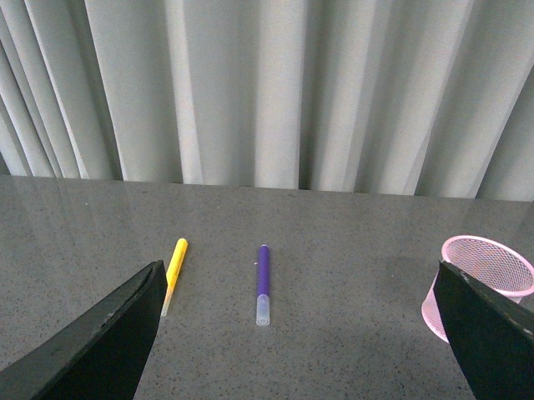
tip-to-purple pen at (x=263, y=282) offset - left 13mm; down 236mm; forward 250mm
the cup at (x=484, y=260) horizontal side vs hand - right
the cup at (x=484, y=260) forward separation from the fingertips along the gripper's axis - 226mm
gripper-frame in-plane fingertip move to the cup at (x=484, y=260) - right 247mm; down 182mm
